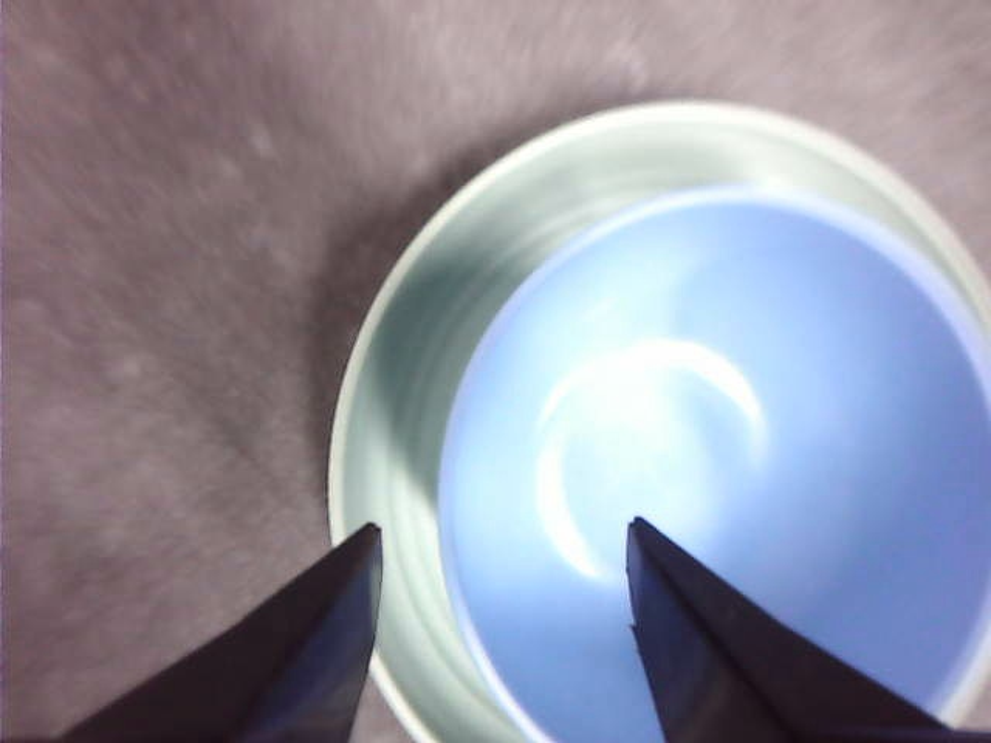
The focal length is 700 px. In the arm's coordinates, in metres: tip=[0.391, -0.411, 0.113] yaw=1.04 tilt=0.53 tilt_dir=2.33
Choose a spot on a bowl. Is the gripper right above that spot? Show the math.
Bowl: pixel (737, 367)
Where the gripper would land: (481, 523)
Gap right in the image ≈ 0.077 m
Gap up in the image ≈ 0.042 m
Image right, in the arm's axes = (cos(yaw), sin(yaw)) = (cos(1.04), sin(1.04)) = (0.506, 0.862)
Image up, in the arm's axes = (-sin(yaw), cos(yaw)) = (-0.862, 0.506)
Move = gap right · image right + gap up · image up = 0.077 · (0.506, 0.862) + 0.042 · (-0.862, 0.506) = (0.003, 0.088) m
New position = tip + move = (0.391, -0.411) + (0.003, 0.088) = (0.394, -0.323) m
Length of the move = √(0.003² + 0.088²) = 0.088 m
Lined up (within 0.02 m)? 0.088 ≥ 0.02, so no
